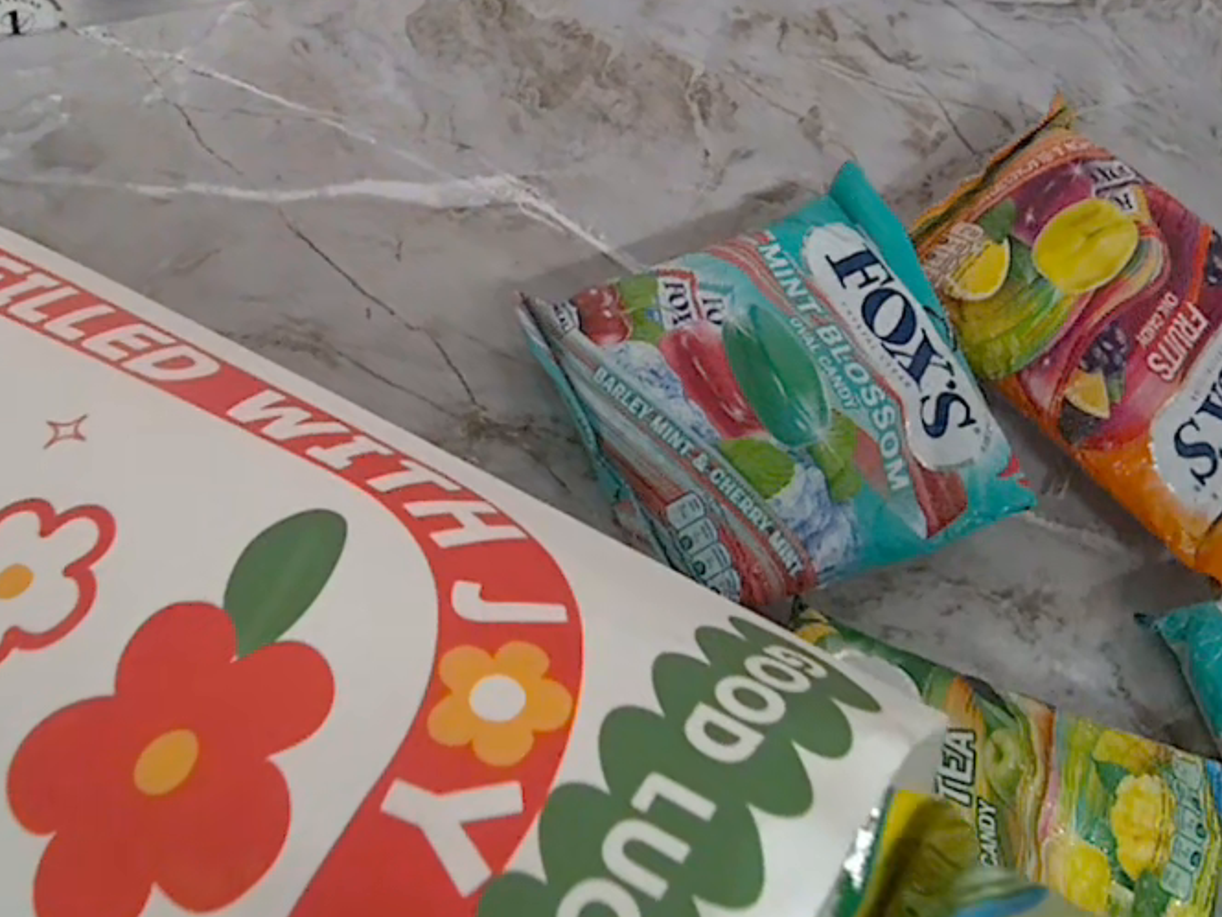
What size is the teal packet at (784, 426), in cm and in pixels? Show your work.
Real size ~ 11.7 cm
Opposite edges: (703, 246), (851, 573)
Size in pixels = sqrt((851 - 703)**2 + (573 - 246)**2) = 359 px
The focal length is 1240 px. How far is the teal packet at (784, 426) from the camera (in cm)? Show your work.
Depth = focal length * real size / size in pixels = 1240 * 11.7 / 359 = 40.4 cm
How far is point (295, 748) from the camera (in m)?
0.162
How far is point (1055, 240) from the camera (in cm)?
47.3
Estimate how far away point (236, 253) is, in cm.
44.9
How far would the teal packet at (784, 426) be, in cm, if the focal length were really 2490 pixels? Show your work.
Depth = focal length * real size / size in pixels = 2490 * 11.7 / 359 = 81.2 cm
